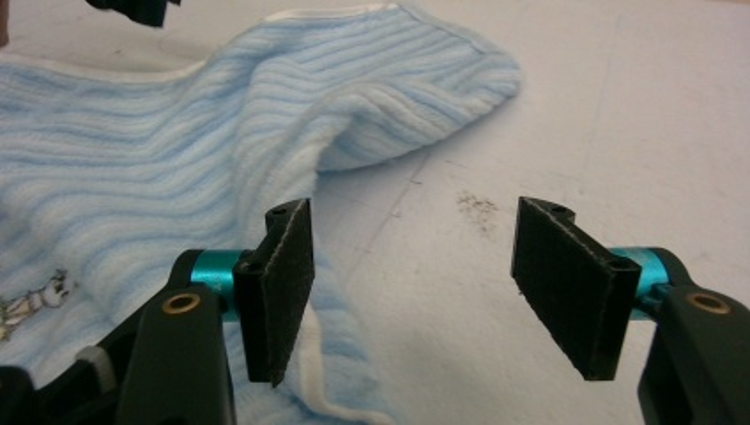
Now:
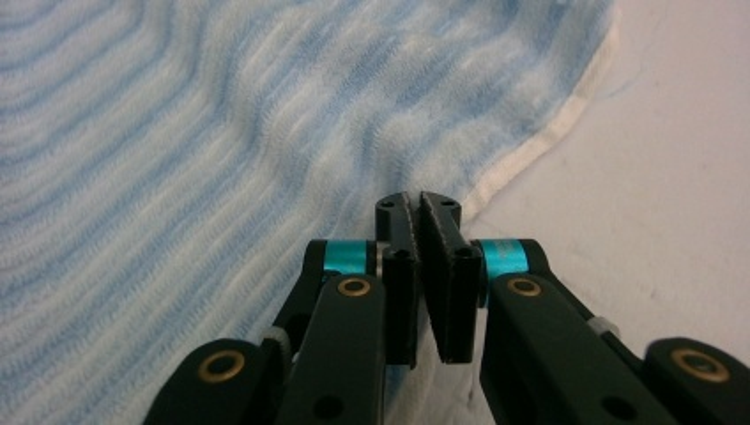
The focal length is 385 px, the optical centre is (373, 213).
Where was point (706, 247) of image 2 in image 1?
[527, 135]
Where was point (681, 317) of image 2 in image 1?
[513, 166]
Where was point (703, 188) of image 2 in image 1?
[526, 112]
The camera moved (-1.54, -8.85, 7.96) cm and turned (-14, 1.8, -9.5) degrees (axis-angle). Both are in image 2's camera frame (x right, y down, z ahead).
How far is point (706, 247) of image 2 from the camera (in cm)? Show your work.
Same point in image 1: (527, 135)
Lens distortion: small
Without the rotation = (527, 135) rotated by (14, -1.8, 9.5) degrees = (544, 60)
Disparity in y = 60 - 247 = -187 px
Pixels from centre = 60 - 213 = -153 px
Depth = (focal length · move down - pixels from centre · move ahead) / disparity = (385 · (-8.85) - (-153) · 7.96) / (-187) = (-3407.25 - (-1217.88)) / (-187) = -2189.37 / (-187) = 11.7 cm
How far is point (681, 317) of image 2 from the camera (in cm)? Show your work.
Same point in image 1: (513, 166)
Lens distortion: small
Without the rotation = (513, 166) rotated by (14, -1.8, 9.5) degrees = (521, 92)
Disparity in y = 92 - 317 = -225 px
Pixels from centre = 92 - 213 = -121 px
Depth = (focal length · move down - pixels from centre · move ahead) / disparity = (385 · (-8.85) - (-121) · 7.96) / (-225) = (-3407.25 - (-963.16)) / (-225) = -2444.09 / (-225) = 10.9 cm
